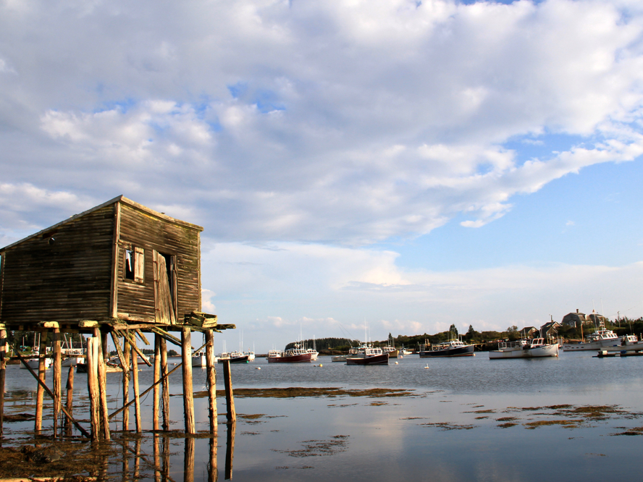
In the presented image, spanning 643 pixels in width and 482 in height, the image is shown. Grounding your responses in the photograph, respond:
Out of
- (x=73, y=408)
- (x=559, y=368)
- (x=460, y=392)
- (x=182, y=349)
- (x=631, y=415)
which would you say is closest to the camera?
(x=182, y=349)

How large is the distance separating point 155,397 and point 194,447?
3361 millimetres

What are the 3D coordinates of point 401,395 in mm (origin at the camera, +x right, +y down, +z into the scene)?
(7058, 13648, 44752)

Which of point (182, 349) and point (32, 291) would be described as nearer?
point (32, 291)

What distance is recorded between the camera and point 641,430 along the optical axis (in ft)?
74.2

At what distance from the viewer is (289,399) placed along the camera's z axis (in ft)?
140

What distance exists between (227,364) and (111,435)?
19.6 feet

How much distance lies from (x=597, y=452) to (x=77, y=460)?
60.6 ft

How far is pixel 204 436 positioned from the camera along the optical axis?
2277 cm

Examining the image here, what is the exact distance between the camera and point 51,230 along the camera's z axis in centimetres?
1901

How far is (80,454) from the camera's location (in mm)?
17955

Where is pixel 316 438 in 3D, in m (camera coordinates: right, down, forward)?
(-0.26, 9.25, 23.77)

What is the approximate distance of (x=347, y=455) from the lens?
64.2 ft

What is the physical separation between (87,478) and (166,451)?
4.83 m

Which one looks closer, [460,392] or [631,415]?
[631,415]

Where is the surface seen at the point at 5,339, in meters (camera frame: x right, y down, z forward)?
(-12.74, 3.99, 20.49)

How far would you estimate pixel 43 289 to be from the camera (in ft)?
61.6

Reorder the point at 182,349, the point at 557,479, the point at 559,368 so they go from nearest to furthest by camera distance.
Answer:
the point at 557,479
the point at 182,349
the point at 559,368

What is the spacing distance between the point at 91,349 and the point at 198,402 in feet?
79.2

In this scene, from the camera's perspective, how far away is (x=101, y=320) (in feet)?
57.9

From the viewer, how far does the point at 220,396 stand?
46.9m

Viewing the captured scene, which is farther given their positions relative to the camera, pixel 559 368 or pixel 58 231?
pixel 559 368

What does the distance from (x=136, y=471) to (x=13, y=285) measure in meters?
8.64
